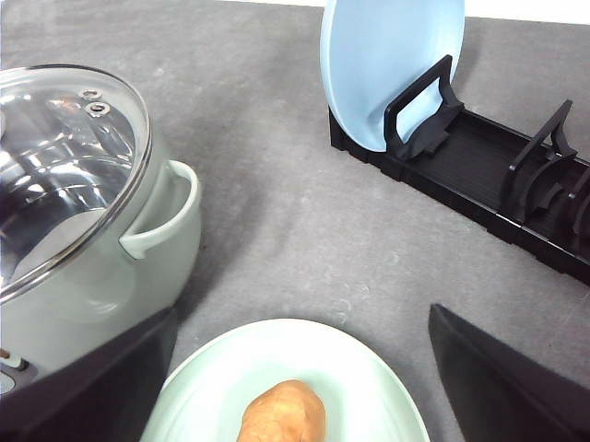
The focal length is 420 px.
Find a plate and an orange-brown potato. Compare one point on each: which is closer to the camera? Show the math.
Plate: pixel (206, 396), depth ≈ 31.4 cm
Orange-brown potato: pixel (288, 413), depth ≈ 25.6 cm
Comparison: 25.6 < 31.4
Answer: orange-brown potato
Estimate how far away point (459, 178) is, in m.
0.415
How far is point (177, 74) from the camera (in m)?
0.583
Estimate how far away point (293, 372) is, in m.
0.321
